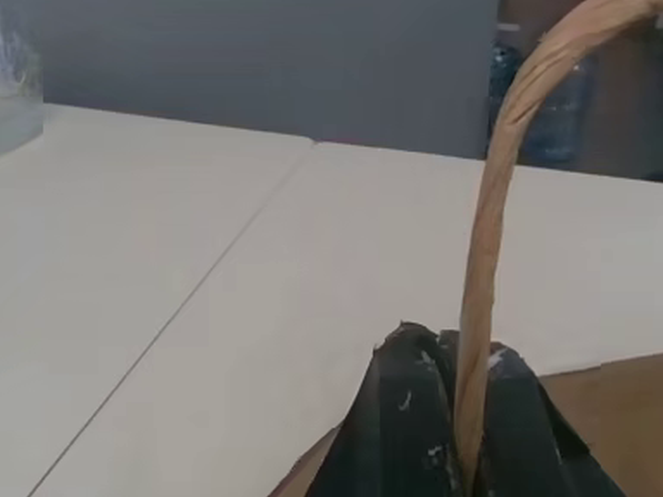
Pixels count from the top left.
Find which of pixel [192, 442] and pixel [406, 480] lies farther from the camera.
pixel [192, 442]
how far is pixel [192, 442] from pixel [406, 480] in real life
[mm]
about 312 millimetres
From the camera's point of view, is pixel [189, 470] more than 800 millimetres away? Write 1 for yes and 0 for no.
0
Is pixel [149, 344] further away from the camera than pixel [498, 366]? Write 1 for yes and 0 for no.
1
